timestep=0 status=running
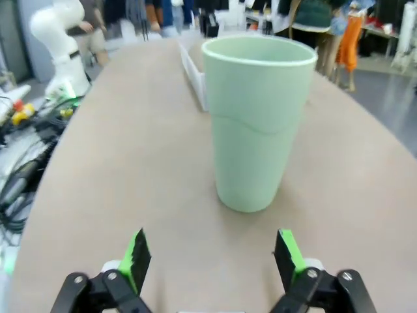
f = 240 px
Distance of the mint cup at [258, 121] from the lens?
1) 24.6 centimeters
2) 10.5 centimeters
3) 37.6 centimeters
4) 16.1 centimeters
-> 4
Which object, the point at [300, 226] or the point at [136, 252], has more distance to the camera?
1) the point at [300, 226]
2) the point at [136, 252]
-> 1
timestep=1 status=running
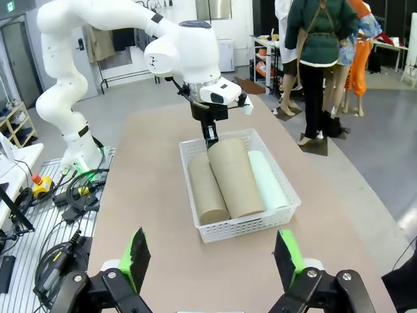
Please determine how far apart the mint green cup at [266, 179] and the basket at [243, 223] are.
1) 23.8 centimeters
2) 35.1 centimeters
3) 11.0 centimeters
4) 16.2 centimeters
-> 3
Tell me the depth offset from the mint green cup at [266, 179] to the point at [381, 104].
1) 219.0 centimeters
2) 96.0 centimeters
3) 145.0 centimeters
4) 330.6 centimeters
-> 1
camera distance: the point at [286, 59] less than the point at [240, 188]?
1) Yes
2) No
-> 2
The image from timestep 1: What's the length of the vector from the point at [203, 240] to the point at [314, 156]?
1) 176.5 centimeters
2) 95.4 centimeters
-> 1
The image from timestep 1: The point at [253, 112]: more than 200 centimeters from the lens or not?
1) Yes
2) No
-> 2
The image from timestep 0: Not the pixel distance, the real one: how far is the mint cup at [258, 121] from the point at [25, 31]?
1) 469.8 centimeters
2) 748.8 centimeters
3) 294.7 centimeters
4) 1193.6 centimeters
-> 1
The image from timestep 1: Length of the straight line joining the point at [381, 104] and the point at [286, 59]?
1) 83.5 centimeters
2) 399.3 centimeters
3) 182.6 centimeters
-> 3
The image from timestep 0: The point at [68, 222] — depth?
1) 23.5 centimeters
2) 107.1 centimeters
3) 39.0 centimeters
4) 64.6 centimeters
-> 1
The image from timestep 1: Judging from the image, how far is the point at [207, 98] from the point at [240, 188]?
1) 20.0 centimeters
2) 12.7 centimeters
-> 1
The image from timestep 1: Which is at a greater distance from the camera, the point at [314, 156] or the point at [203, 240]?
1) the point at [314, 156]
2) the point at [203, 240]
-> 1
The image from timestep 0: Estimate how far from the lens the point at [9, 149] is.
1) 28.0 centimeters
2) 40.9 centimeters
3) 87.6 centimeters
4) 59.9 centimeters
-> 4
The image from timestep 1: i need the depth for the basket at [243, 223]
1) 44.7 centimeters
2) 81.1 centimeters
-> 1
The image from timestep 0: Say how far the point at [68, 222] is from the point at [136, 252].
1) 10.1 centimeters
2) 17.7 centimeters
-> 2
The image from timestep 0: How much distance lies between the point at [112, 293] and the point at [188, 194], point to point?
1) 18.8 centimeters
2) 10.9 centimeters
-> 1
